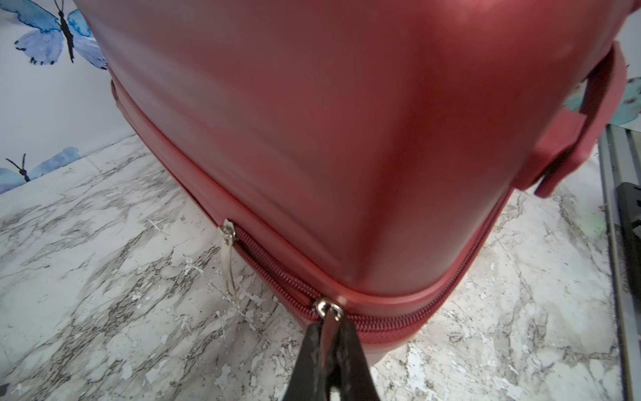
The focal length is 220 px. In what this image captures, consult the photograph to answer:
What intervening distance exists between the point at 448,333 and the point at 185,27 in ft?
0.893

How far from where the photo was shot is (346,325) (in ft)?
0.262

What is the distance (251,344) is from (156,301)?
0.112 meters

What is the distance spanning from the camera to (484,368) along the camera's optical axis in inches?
7.69

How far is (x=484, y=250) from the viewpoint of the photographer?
10.56 inches

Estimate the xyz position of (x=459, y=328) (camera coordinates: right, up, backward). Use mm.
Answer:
(130, -111, -215)

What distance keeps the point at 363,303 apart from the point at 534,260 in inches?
11.16

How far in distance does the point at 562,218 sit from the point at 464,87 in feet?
1.279

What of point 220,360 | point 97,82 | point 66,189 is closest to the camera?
point 220,360

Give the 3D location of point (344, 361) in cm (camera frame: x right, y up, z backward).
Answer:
(0.6, -4.4, -6.7)

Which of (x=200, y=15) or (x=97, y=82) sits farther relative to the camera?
(x=97, y=82)

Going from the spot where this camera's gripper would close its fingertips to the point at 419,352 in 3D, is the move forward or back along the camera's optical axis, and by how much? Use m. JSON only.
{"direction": "forward", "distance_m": 0.107}

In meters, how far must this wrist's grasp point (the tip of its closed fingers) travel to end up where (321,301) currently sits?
0.011

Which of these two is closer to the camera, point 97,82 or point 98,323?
point 98,323

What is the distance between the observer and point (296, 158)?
0.066 m

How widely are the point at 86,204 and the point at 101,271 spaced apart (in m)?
0.125

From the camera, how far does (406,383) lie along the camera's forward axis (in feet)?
0.616

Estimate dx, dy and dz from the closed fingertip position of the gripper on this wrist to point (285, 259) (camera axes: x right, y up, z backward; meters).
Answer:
(-0.019, 0.025, -0.016)

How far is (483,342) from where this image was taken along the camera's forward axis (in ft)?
0.681

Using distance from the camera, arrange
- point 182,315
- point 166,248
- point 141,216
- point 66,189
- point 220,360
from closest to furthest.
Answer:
point 220,360, point 182,315, point 166,248, point 141,216, point 66,189

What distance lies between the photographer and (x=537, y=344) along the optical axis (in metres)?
0.207

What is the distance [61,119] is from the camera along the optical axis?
0.369 m

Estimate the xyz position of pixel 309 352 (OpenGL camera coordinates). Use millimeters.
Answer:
(-4, -45, -73)

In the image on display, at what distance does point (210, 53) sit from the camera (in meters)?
0.069

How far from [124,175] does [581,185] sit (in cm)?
70.4

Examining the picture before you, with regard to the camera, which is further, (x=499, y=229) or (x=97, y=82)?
(x=97, y=82)

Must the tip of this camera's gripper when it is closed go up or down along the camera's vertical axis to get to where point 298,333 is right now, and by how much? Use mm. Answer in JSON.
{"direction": "down", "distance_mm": 63}
